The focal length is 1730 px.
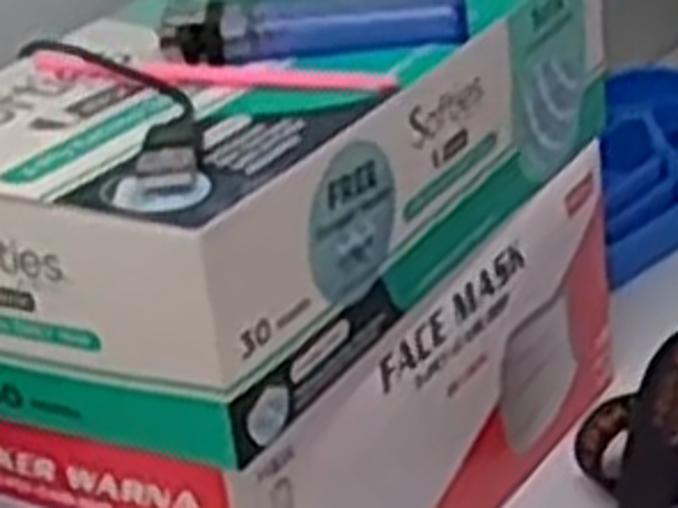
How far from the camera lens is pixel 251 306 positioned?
38.7 cm

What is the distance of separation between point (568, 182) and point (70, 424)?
185mm

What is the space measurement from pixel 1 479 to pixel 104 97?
9.8cm

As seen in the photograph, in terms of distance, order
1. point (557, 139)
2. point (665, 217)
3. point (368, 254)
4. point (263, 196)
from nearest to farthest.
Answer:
point (263, 196) → point (368, 254) → point (557, 139) → point (665, 217)

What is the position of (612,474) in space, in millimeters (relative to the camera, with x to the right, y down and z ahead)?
(79, 64, 499)

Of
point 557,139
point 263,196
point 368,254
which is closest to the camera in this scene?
point 263,196

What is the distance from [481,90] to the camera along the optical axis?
1.527ft

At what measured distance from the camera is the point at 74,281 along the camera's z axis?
15.34 inches

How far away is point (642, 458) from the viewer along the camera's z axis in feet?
1.631

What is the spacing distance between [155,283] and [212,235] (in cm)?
1.8

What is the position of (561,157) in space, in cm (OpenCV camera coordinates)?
(6.7, -2.9, 51.8)

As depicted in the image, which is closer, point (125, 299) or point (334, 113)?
point (125, 299)

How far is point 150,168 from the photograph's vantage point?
1.265 feet

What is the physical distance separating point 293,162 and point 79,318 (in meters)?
0.059

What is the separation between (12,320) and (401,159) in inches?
3.97

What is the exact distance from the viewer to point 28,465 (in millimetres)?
430

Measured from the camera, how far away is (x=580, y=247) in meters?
0.543

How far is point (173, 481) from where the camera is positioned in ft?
1.330

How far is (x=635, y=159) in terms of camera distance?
2.186 feet

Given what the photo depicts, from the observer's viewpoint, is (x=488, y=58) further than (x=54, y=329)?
Yes

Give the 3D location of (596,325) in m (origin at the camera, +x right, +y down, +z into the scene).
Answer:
(0.083, 0.023, 0.553)

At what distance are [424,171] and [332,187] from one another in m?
0.042

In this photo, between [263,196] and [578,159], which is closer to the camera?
[263,196]
